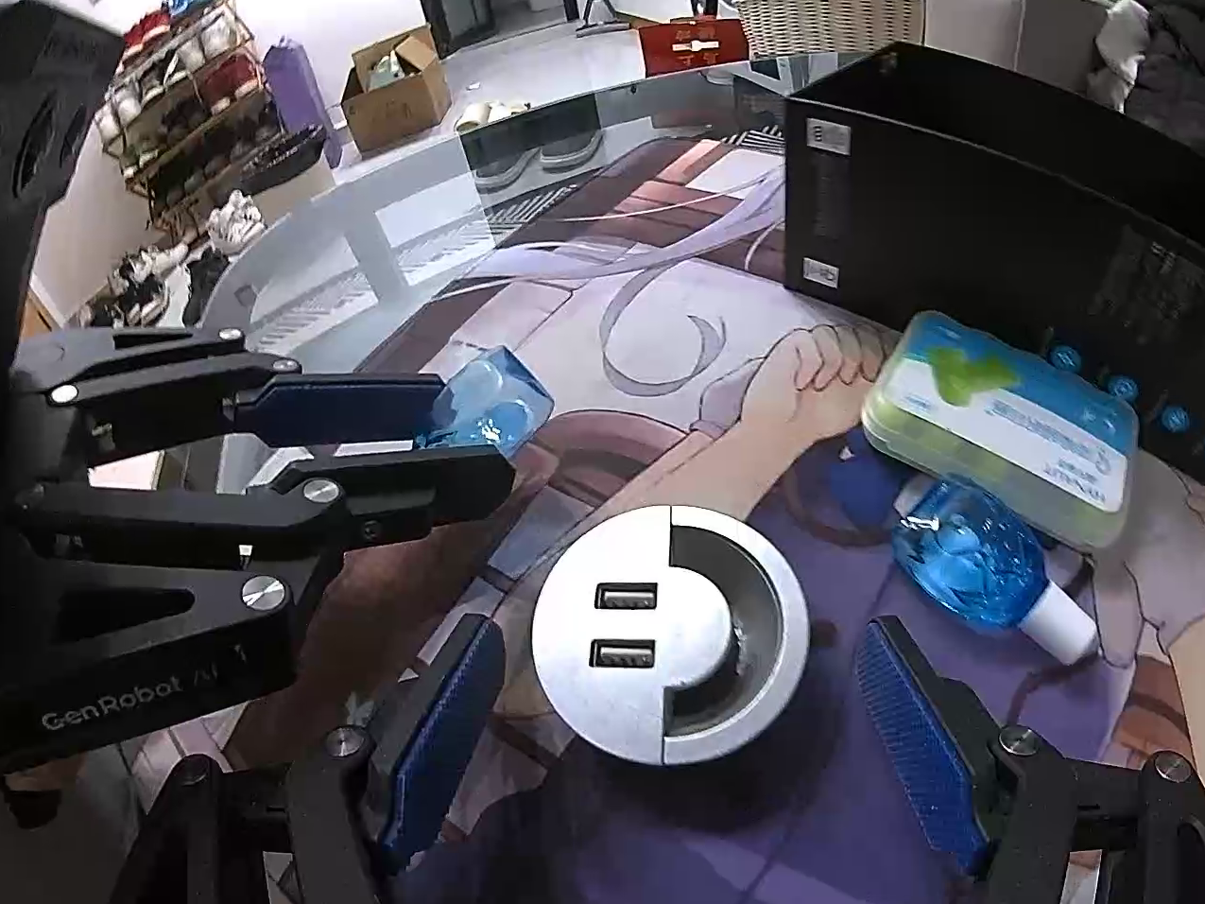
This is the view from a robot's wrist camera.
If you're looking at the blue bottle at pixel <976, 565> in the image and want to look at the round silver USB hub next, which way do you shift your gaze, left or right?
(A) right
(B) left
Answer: (B) left
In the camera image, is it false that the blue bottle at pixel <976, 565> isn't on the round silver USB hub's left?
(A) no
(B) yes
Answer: (A) no
